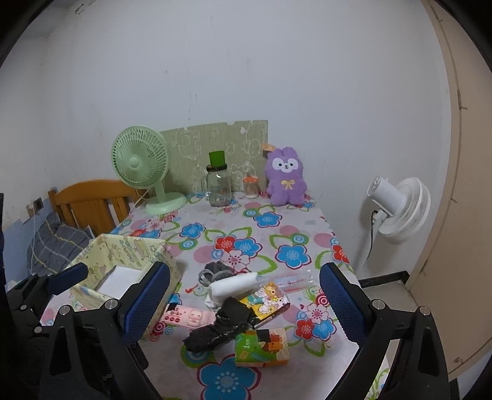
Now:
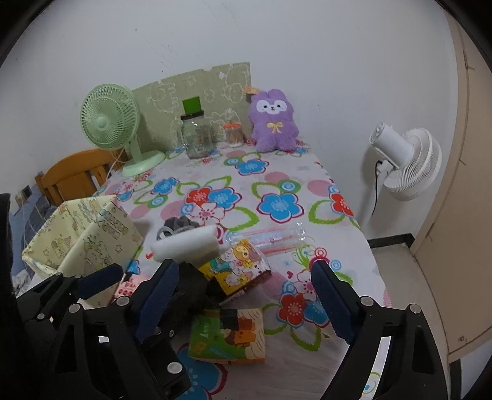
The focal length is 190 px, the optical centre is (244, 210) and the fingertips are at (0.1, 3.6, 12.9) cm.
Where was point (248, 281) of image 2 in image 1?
[275, 310]
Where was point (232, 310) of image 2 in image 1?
[265, 329]
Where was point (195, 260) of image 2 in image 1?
[238, 295]
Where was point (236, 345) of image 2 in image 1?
[270, 351]
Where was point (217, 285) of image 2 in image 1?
[253, 313]
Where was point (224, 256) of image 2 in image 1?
[258, 293]
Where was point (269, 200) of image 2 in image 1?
[284, 250]
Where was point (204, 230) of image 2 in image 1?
[249, 275]
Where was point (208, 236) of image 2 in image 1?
[252, 279]
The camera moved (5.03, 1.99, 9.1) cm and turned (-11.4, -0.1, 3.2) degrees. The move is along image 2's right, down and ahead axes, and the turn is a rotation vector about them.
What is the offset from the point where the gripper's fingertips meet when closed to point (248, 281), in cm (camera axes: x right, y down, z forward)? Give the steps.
Match in image 1: (275, 310)
Lens distortion: too large to triangulate
Estimated depth ≈ 19.0 cm
Right of the camera ≈ 0.4 cm
Down from the camera ≈ 7.4 cm
Offset = (right, down, depth) − fingertips = (0.4, 7.4, 19.0) − (0.1, 3.6, 12.9) = (0.3, 3.8, 6.1) cm
Between the fingers? no
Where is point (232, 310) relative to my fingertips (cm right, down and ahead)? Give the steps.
Match in image 1: (265, 329)
Lens distortion: too large to triangulate
Estimated depth ≈ 16.9 cm
Right of the camera ≈ -1.2 cm
Down from the camera ≈ 9.8 cm
Offset = (right, down, depth) − fingertips = (-1.2, 9.8, 16.9) − (0.1, 3.6, 12.9) = (-1.3, 6.2, 4.0) cm
Between the fingers? no
